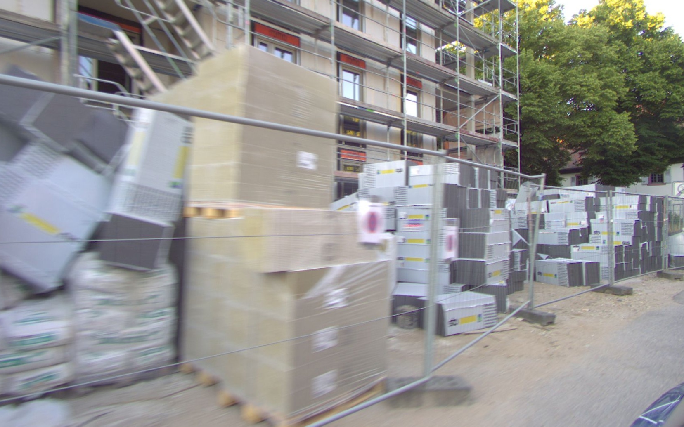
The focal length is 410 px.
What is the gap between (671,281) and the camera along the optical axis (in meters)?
9.47

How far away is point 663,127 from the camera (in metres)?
31.7

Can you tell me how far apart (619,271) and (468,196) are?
5.09 m

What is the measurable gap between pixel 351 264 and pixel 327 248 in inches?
108

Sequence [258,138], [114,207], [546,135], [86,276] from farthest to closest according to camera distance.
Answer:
[546,135], [114,207], [86,276], [258,138]

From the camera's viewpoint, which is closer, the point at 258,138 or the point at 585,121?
the point at 258,138

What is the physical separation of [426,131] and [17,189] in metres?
13.5

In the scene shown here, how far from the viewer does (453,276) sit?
672 cm

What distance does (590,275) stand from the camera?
9288 mm

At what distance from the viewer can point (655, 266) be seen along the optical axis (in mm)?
9972

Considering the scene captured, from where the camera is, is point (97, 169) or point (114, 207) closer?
point (114, 207)

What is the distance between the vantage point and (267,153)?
358 centimetres

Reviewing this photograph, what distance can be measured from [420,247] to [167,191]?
4421 millimetres

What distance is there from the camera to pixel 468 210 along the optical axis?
23.6 feet

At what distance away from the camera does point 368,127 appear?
13576 millimetres

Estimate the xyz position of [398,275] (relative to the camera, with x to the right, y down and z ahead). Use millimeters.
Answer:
(927, 974, 6771)

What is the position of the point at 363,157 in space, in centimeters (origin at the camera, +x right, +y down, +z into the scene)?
(67, -175, 1329)

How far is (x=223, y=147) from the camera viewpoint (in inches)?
143

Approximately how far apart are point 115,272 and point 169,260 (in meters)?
0.62

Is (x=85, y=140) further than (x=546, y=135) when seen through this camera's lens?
No

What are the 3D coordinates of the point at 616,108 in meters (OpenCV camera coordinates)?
(20.44, -7.54, 31.52)

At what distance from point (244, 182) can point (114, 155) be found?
176cm

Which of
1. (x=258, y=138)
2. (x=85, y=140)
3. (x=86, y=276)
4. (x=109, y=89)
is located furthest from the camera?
(x=85, y=140)
